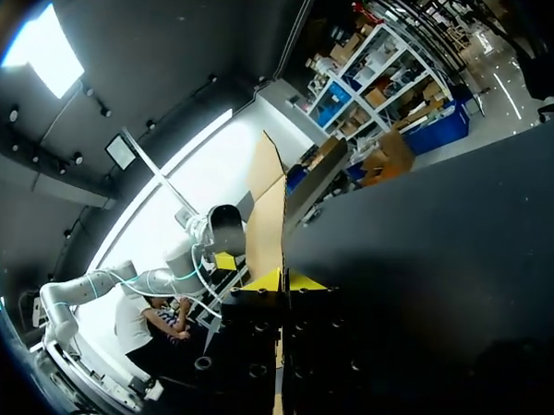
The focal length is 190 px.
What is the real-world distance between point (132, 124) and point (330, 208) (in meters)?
3.45

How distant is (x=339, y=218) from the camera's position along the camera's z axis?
518 mm

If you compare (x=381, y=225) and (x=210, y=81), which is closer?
(x=381, y=225)

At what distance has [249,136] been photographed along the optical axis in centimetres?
353.8

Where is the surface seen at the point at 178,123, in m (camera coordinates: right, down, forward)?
(-1.883, -1.578, 3.102)

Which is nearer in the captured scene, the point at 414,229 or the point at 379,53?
the point at 414,229

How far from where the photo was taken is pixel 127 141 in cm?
134.3

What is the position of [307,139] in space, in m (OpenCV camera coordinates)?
(0.579, -1.285, 3.499)

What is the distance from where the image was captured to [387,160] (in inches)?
68.44

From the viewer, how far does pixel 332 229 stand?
1.624 ft

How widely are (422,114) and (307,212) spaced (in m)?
1.81

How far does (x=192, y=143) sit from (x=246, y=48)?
2.07 meters

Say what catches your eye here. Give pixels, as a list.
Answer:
- thin cardboard (264, 220)

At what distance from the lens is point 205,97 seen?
10.650 ft

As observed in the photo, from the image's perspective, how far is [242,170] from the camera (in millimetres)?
3431

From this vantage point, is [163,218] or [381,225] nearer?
[381,225]

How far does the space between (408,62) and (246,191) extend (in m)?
3.24

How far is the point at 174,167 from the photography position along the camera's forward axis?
3.08 meters
